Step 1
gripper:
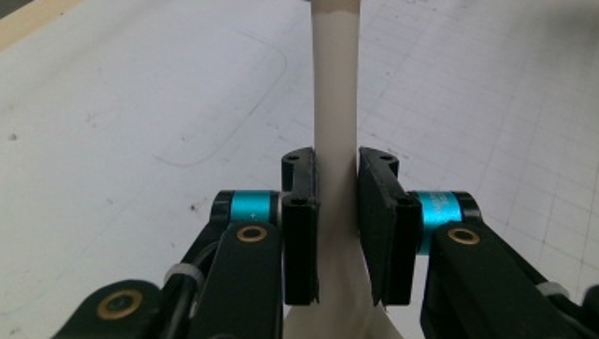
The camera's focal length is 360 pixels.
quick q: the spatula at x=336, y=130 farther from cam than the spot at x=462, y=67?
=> No.
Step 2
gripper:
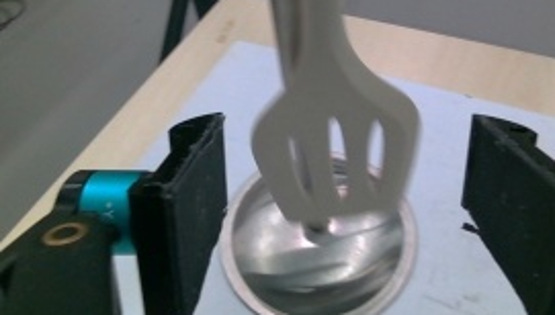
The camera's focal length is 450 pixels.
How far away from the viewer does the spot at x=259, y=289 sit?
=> 32.2 centimetres.
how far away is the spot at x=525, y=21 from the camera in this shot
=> 136.1 centimetres.
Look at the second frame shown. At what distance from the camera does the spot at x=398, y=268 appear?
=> 31.7 centimetres.
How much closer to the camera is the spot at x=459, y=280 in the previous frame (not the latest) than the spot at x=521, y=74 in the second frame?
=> 37.1 centimetres.
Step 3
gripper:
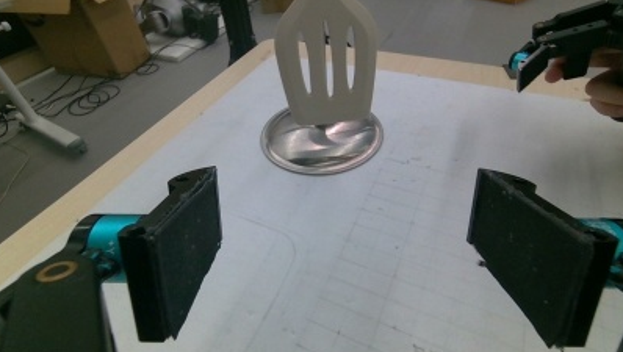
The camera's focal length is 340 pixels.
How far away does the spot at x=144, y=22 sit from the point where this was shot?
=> 211.0 centimetres.
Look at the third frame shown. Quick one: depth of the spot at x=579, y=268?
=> 6.2 centimetres.
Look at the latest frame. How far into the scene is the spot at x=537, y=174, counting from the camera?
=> 34.4 centimetres.
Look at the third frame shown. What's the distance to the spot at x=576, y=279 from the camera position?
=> 6.2 centimetres.
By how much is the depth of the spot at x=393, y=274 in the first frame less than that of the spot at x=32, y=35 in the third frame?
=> 188.7 centimetres.
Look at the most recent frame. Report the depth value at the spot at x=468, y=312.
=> 25.1 centimetres.
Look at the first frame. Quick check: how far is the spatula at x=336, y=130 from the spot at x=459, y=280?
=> 5.6 centimetres.
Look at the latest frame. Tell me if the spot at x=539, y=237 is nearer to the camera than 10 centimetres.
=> Yes.
